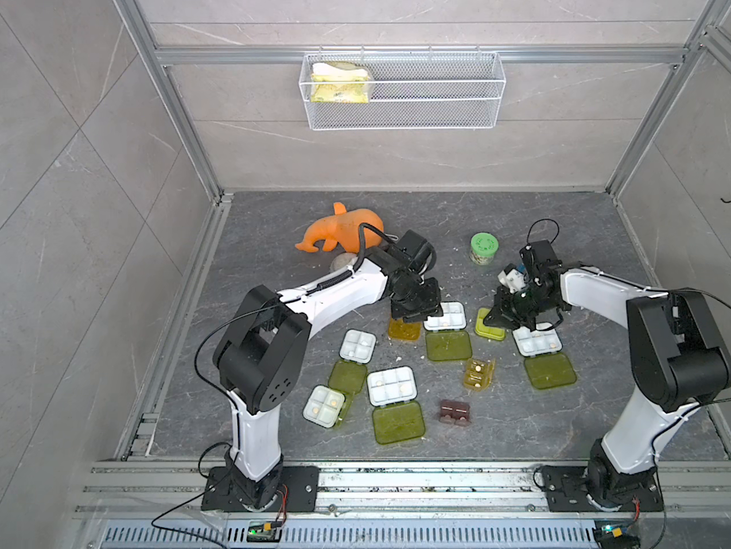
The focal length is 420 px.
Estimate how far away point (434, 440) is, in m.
0.807
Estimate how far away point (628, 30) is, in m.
0.912
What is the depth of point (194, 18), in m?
0.893
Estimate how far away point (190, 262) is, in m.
1.134
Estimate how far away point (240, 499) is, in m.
0.688
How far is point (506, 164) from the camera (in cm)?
119.4
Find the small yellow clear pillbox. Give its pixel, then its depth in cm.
(479, 371), 88.7 cm
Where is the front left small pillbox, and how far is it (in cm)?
(323, 404), 83.3 cm
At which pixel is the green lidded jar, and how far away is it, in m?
(483, 247), 1.043 m
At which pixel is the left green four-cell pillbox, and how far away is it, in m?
(356, 350), 0.911 m
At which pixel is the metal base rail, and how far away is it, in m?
(490, 506), 0.745 m
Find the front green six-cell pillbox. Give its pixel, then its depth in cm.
(399, 416), 83.5 cm
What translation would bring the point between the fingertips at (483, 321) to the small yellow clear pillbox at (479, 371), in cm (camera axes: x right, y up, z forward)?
-2.1, -9.4, -5.2
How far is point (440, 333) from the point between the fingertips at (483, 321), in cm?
10.2
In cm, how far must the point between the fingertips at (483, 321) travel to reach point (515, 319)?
10.4
